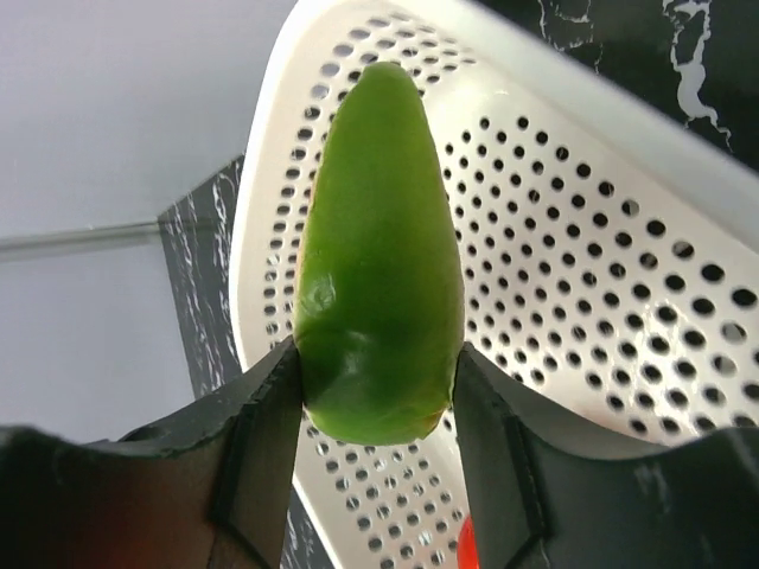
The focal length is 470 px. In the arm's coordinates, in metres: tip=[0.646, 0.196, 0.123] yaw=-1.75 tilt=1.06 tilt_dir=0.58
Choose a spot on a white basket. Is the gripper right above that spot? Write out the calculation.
White basket: at (612, 299)
Spot straight below the gripper: (545, 306)
Offset right in the image ≈ 0.028 m
Offset up in the image ≈ 0.007 m
Image right, in the arm's axes = (cos(yaw), sin(yaw)) = (cos(-1.75), sin(-1.75)) = (-0.178, -0.984)
Image up, in the arm's axes = (-sin(yaw), cos(yaw)) = (0.984, -0.178)
Move = offset right × image right + offset up × image up = 0.028 × (-0.178, -0.984) + 0.007 × (0.984, -0.178) = (0.002, -0.029) m
New position = tip + move = (0.646, 0.196) + (0.002, -0.029) = (0.648, 0.167) m
Distance to move = √(0.002² + (-0.029)²) = 0.029 m
Lined up (within 0.02 m)? 0.029 ≥ 0.02, so no
